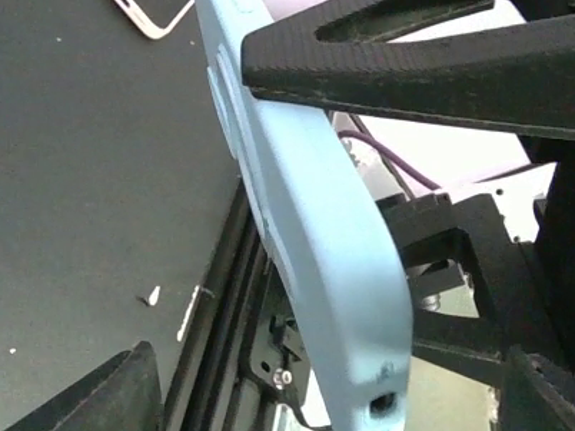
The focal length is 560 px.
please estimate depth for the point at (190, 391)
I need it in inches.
Roughly 14.6 in
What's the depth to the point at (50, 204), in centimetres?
Roughly 32.3 cm
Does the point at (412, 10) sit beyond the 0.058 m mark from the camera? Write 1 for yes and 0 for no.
1
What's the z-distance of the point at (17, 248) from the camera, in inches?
Roughly 11.8 in
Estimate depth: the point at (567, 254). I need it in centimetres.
Roughly 14.5 cm
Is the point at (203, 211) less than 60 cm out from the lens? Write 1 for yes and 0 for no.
1
